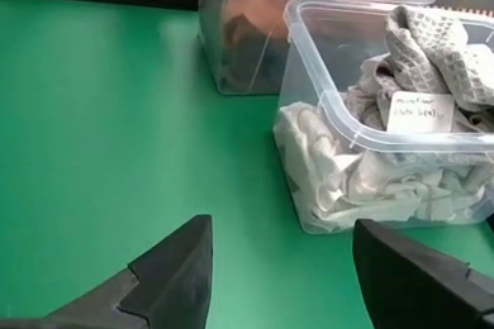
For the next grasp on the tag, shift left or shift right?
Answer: right
